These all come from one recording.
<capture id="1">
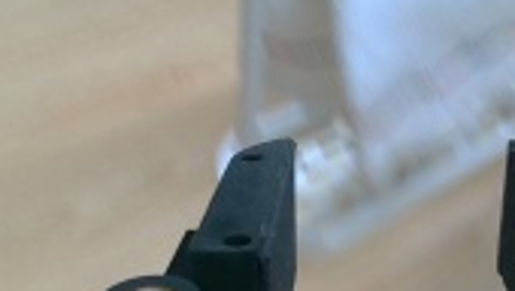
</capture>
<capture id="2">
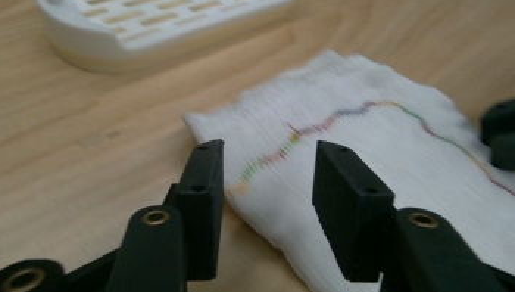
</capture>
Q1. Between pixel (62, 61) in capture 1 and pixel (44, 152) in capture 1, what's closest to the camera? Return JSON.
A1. {"answer": "pixel (44, 152) in capture 1"}

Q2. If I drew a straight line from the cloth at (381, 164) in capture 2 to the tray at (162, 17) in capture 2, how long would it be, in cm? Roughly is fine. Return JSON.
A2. {"answer_cm": 13}

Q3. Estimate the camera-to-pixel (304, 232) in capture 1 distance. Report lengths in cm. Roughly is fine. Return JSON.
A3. {"answer_cm": 26}

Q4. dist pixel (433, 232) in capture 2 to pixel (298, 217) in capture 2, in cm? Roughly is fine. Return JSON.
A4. {"answer_cm": 7}

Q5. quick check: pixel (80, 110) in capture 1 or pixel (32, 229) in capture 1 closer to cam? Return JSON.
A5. {"answer": "pixel (32, 229) in capture 1"}

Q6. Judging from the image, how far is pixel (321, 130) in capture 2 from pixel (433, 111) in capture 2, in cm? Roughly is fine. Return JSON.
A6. {"answer_cm": 8}

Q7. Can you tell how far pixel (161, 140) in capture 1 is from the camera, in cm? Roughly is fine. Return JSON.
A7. {"answer_cm": 32}

